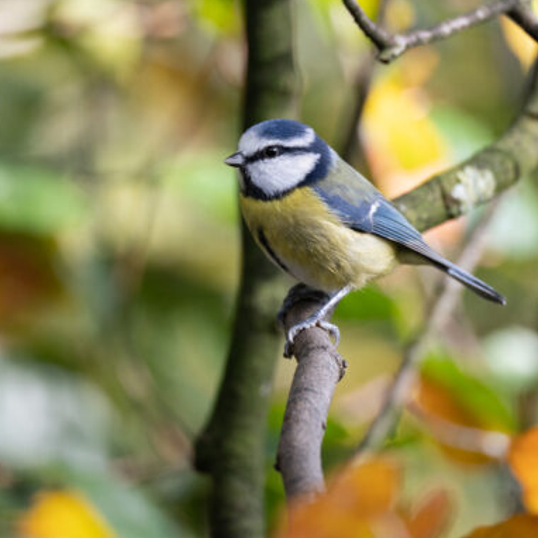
### With the spot at x=431, y=390 as zero, what's the depth of the spot at x=119, y=303?
11.4 centimetres.

### Give me the depth of the bird.
60.9 centimetres.

### How much distance lies between the bird at x=326, y=220 and the spot at x=119, y=303, point to point?
18.5 centimetres.

### what depth is the spot at x=328, y=269 at
60.2 centimetres.

### Given 40 centimetres, is the spot at x=406, y=158 nearer the camera than that?
No.

